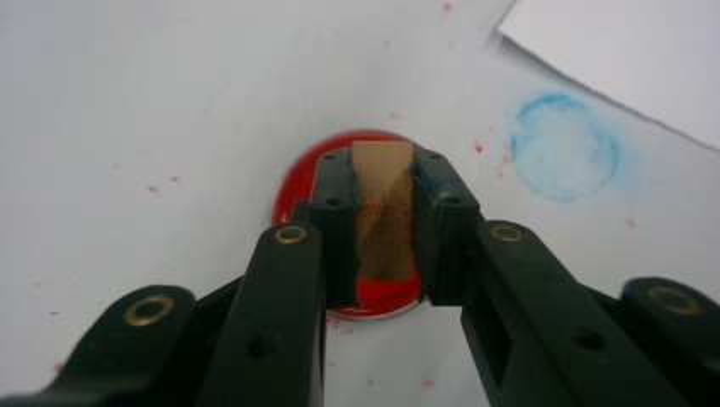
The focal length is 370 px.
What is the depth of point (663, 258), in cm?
15.2
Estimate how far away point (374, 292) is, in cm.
14.9
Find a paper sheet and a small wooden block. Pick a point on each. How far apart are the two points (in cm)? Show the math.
Paper sheet: pixel (635, 46), depth ≈ 16.5 cm
Small wooden block: pixel (381, 156), depth ≈ 10.4 cm
Difference across the image ≈ 13.2 cm
Depth difference = 16.5 − 10.4 = 6.1 cm
Distance = √(difference across the image² + depth difference²) = √(13.2² + 6.1²) = 14.5 cm
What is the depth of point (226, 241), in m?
0.170
